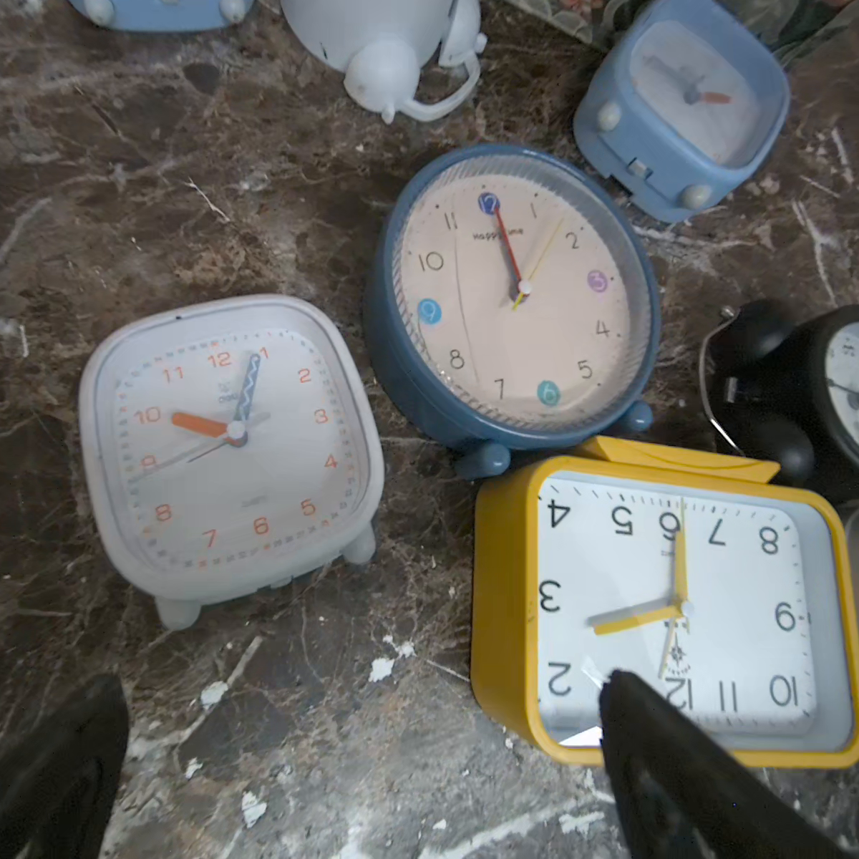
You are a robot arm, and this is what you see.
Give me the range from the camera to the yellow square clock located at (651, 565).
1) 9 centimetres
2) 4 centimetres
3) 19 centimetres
3
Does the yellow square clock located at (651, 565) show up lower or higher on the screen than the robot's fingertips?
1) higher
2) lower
1
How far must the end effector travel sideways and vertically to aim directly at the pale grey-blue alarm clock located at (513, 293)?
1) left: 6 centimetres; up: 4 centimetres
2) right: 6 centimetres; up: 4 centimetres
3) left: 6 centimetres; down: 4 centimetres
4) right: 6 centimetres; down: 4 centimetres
2
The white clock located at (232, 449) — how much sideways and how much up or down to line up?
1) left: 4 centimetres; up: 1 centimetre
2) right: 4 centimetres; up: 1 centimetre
1
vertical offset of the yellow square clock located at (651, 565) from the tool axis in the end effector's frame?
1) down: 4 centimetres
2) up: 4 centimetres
1
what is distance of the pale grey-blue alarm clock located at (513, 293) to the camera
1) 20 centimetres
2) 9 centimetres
1
